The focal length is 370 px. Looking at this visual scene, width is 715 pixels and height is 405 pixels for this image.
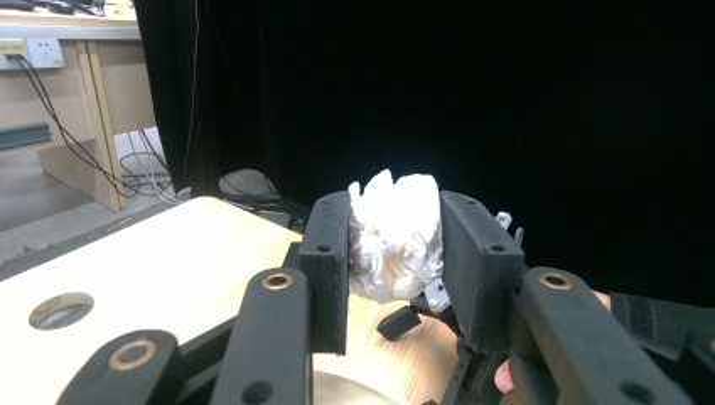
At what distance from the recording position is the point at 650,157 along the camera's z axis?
82.8 centimetres

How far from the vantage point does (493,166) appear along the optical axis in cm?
103.7

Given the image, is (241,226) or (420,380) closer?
(420,380)

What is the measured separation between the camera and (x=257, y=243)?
19.33 inches

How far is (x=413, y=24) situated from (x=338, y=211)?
1.067 meters

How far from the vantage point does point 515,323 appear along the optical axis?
7.3 centimetres

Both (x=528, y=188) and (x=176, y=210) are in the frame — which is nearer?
(x=176, y=210)

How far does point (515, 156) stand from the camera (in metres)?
0.994

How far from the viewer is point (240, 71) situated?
4.483ft

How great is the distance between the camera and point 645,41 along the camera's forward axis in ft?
2.512

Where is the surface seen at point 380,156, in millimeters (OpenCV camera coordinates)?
(76, -157, 1236)

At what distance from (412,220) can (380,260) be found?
0.047ft

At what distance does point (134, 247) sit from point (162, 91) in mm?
976

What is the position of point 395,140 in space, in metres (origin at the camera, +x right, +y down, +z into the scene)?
(0.121, -0.200, 1.184)

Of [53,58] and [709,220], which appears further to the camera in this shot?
[53,58]

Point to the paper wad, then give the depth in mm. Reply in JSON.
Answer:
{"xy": [397, 232], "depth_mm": 99}

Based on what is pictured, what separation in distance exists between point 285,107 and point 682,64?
1138mm

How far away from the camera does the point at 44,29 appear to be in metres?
1.114
